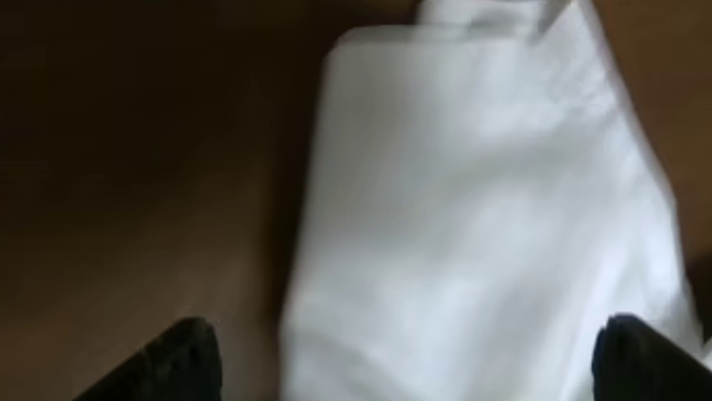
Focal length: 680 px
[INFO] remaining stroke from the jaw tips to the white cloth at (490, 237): 2.5 in
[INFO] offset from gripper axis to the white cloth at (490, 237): right by 0.8 in / down by 1.1 in
